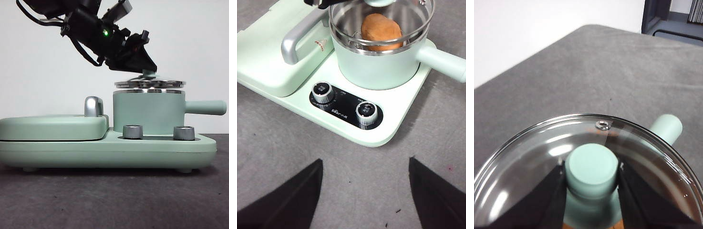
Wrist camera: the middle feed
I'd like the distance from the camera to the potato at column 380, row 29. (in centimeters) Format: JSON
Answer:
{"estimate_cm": 32.7}
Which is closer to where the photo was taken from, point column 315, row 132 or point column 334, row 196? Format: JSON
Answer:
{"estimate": "point column 334, row 196"}
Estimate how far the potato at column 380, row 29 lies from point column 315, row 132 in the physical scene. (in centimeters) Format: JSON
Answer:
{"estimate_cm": 21.2}
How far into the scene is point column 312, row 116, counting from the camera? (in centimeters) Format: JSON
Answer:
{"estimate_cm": 35.9}
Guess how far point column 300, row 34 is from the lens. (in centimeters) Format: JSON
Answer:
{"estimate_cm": 35.8}
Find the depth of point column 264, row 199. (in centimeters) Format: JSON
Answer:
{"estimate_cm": 8.3}
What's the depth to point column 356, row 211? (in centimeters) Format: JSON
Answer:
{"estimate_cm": 32.3}
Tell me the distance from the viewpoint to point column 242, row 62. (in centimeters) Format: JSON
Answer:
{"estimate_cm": 38.9}
